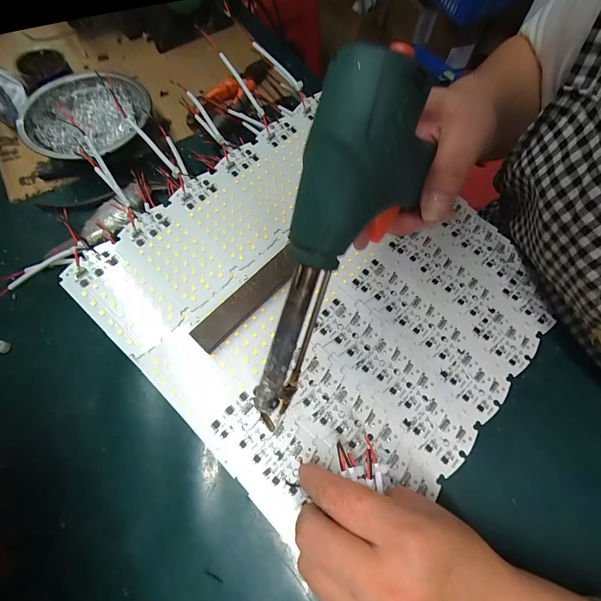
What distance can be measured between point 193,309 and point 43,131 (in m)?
0.272

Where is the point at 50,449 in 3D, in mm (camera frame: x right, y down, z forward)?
(-186, 111, 239)

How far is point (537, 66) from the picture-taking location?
10.65 inches

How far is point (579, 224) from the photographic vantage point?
7.94 inches

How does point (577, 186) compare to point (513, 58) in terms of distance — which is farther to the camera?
point (513, 58)

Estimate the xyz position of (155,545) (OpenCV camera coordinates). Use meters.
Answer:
(-0.097, 0.165, 0.215)

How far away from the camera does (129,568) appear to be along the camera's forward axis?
0.690 ft

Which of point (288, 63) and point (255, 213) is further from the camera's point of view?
point (288, 63)

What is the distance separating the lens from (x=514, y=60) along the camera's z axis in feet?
0.911

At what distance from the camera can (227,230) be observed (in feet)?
0.876

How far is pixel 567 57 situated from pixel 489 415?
0.281 metres

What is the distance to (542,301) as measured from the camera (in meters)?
0.281

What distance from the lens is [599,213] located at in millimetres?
192

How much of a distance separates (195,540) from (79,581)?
0.246 feet

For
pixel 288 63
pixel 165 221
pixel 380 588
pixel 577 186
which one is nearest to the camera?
pixel 380 588

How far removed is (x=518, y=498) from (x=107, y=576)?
28.6 centimetres

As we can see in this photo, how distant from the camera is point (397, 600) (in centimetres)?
13.6

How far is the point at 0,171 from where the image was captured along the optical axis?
345mm

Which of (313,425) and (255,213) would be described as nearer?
(313,425)

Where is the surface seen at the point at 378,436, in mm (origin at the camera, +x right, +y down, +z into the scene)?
(57, 100, 233)

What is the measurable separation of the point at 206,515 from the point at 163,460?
0.049m

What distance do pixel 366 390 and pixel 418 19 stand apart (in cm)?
187.7

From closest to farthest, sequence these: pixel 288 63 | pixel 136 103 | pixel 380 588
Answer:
1. pixel 380 588
2. pixel 136 103
3. pixel 288 63
